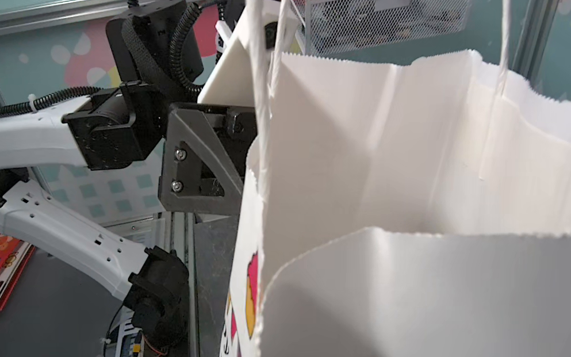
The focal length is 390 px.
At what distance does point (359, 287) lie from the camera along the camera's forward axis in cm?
9.3

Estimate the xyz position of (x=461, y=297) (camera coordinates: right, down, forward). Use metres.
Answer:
(0.040, 0.026, 0.092)

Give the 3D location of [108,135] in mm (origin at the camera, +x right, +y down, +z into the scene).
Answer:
(-169, -37, 355)

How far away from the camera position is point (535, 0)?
784 mm

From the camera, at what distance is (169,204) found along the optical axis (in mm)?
269

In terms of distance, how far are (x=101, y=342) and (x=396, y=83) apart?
60.3 centimetres

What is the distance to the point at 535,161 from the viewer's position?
5.98 inches

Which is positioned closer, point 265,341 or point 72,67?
point 265,341

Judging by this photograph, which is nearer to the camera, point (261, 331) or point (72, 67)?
point (261, 331)

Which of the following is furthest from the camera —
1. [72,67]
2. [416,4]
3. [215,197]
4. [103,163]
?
[72,67]

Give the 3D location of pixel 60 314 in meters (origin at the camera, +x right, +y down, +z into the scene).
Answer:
(-0.400, 0.224, 0.640)

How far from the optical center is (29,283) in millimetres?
699

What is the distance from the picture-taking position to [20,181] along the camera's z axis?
18.13 inches

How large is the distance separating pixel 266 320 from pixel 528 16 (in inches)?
35.80

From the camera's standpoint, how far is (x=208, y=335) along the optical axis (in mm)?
596

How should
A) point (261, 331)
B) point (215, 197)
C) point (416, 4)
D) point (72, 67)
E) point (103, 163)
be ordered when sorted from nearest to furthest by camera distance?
1. point (261, 331)
2. point (215, 197)
3. point (103, 163)
4. point (416, 4)
5. point (72, 67)

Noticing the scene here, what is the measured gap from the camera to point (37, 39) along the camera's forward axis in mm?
619

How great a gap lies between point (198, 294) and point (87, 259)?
23.0cm

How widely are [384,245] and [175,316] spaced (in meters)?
0.53

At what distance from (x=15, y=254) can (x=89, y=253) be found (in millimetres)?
375

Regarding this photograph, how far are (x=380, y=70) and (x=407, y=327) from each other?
0.14 m

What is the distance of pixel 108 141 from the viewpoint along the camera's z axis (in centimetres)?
35.8
